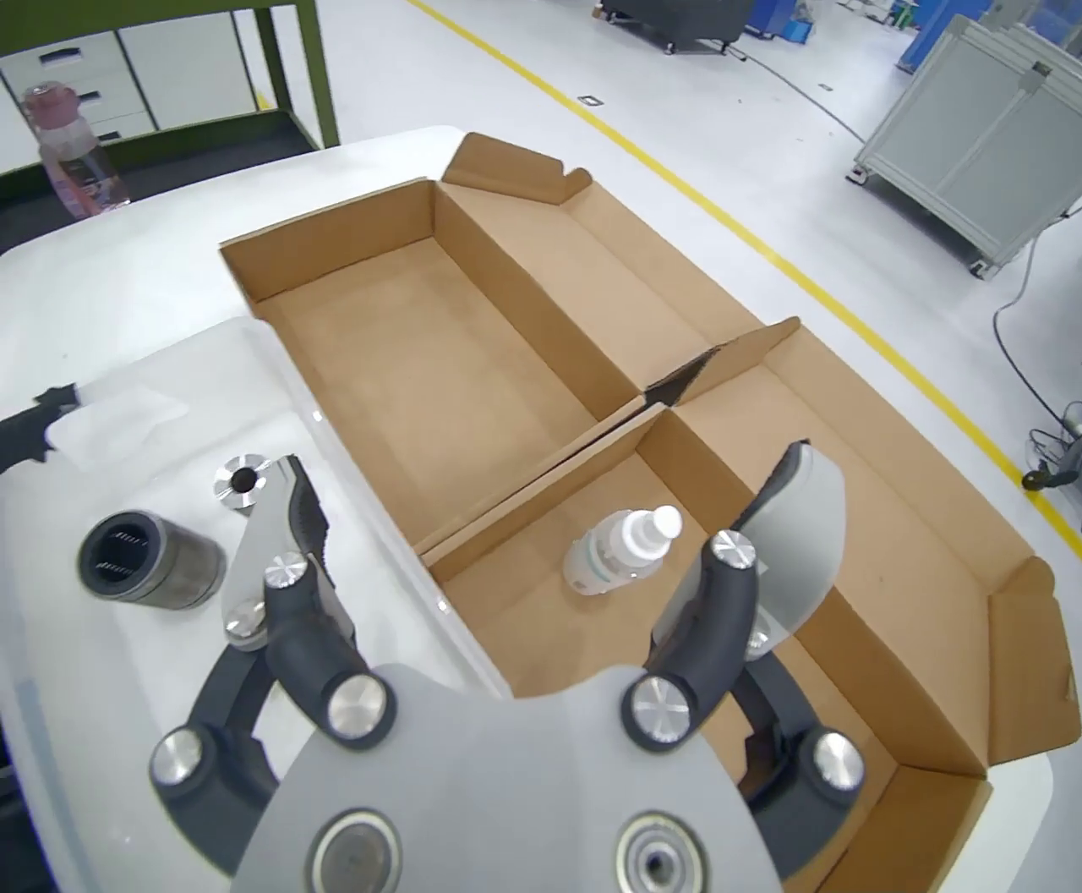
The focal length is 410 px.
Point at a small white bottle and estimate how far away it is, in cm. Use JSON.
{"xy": [625, 547], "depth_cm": 20.5}
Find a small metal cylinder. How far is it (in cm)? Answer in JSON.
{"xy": [144, 575], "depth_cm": 20.7}
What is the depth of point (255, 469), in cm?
26.0
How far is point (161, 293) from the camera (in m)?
0.378
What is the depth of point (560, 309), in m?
0.344
